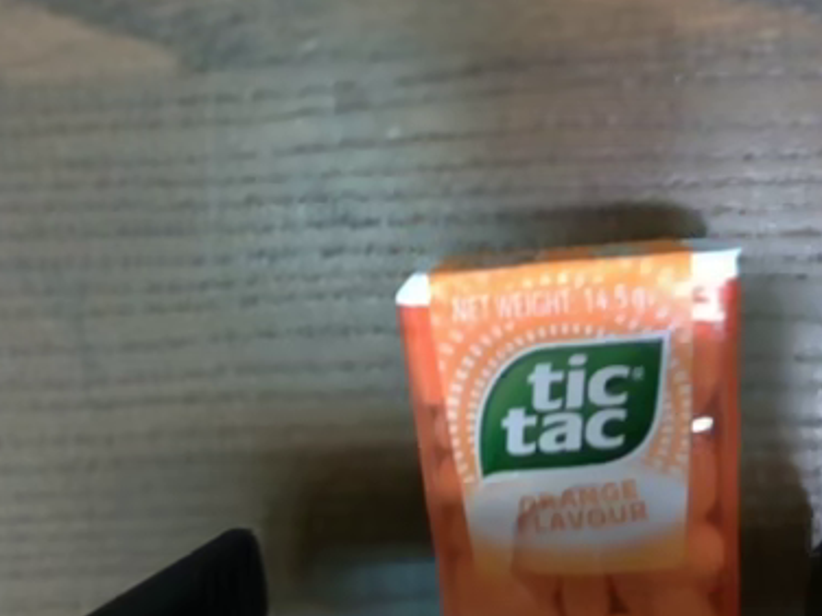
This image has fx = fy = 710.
gripper lateral delta to the orange candy box located at (582,470): Right by 0.3 in.
measured depth of the orange candy box located at (582,470): 3.1 in.
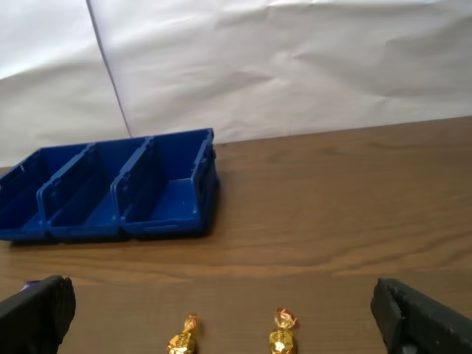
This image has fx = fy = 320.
gripper lateral delta to the tray located at (101,189): Left by 7.9 in.
measured depth of the tray located at (101,189): 19.6 in.
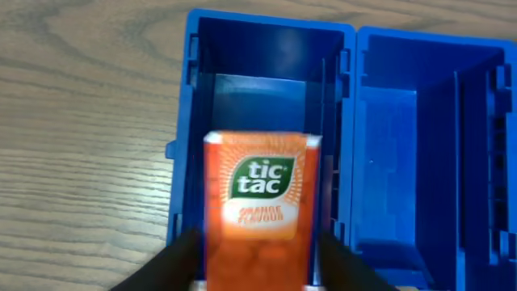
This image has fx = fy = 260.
measured depth of the orange box located at (262,194): 3.3 in.
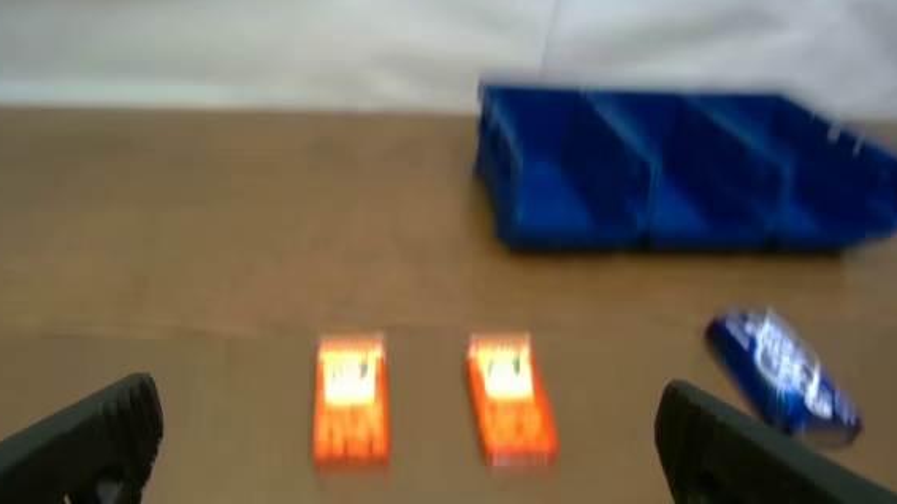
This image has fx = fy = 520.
measured depth of the tray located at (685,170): 17.8 in.
